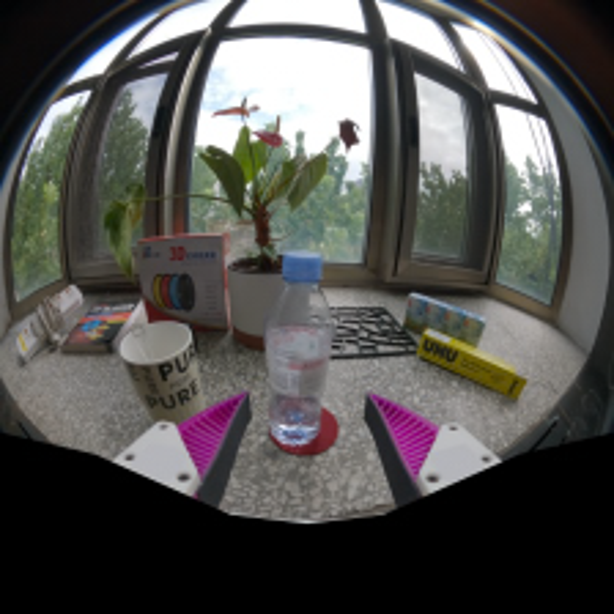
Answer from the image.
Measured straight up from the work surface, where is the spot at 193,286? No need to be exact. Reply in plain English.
Measured up from the work surface, the spot at 193,286 is at 10 centimeters.
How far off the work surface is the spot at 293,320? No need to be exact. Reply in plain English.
Relative to the work surface, the height of the spot at 293,320 is 17 centimeters.
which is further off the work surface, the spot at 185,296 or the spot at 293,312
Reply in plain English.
The one that's higher is the spot at 293,312.
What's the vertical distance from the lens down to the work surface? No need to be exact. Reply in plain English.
The camera is 25 centimeters above the work surface.
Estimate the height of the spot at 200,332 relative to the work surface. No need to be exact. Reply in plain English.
The spot at 200,332 is 0 centimeters above the work surface.
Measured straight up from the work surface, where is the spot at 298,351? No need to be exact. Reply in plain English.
Relative to the work surface, the height of the spot at 298,351 is 14 centimeters.
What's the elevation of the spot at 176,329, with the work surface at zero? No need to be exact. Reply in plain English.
The spot at 176,329 is 12 centimeters above the work surface.
